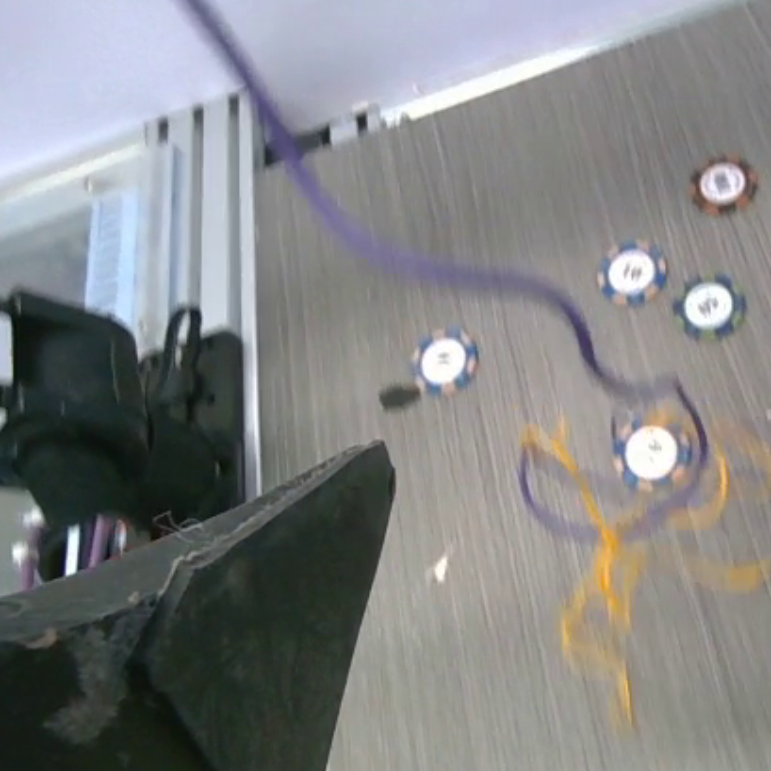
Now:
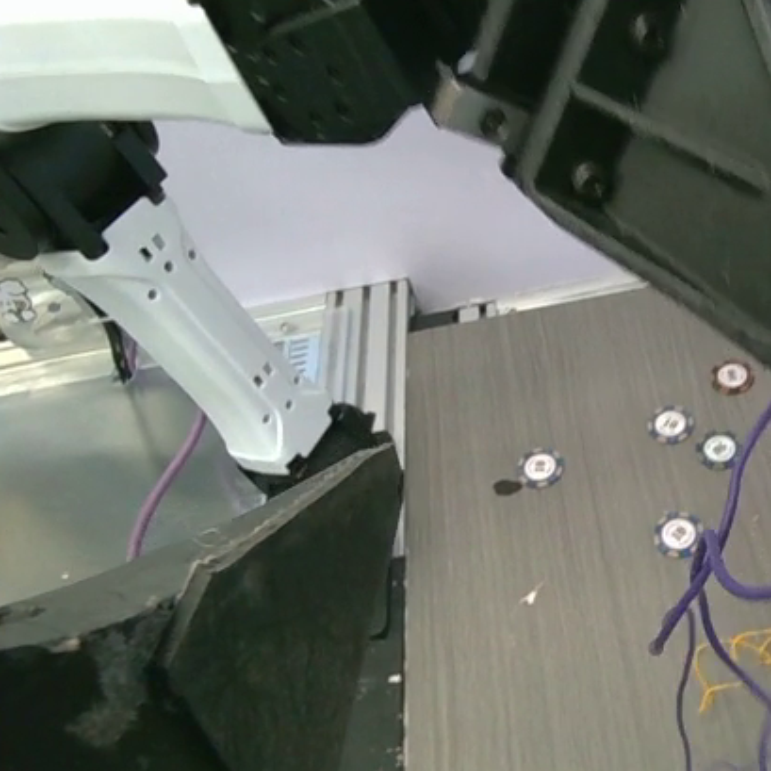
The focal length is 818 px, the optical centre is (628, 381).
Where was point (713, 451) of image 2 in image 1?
[699, 311]
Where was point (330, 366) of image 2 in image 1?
[153, 239]
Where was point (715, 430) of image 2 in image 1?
[700, 276]
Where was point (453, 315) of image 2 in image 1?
[322, 136]
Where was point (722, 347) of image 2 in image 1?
[706, 138]
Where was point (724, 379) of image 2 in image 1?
[711, 191]
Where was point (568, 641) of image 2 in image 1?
[495, 637]
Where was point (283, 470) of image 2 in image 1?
out of view
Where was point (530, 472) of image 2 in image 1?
[430, 370]
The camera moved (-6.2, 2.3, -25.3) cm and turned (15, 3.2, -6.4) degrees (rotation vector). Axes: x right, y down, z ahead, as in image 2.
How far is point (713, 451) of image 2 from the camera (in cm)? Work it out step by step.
Same point in image 1: (699, 311)
Lens distortion: small
With the camera's turn undone = (699, 311) rotated by (-15, -3.2, 6.4) degrees = (649, 532)
Shift in y = 532 − 451 = 81 px
Pixels from centre = 532 − 381 = 151 px
Depth = (focal length × move down − pixels from centre × move ahead) ÷ shift = (818 × 2.3 − 151 × (-25.3)) ÷ 81 = (1881.4 − (-3820.3)) ÷ 81 = 5701.7 ÷ 81 = 70.4 cm
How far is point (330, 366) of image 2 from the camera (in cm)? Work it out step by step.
Same point in image 1: (153, 239)
Lens distortion: small
With the camera's turn undone = (153, 239) rotated by (-15, -3.2, 6.4) degrees = (107, 398)
Shift in x = 107 − 330 = -223 px
Pixels from centre = 107 − 628 = -521 px
Depth = (focal length × move right − pixels from centre × move ahead) ÷ shift = (818 × (-6.2) − (-521) × (-25.3)) ÷ (-223) = (-5071.6 − 13181.3) ÷ (-223) = -18252.9 ÷ (-223) = 81.9 cm
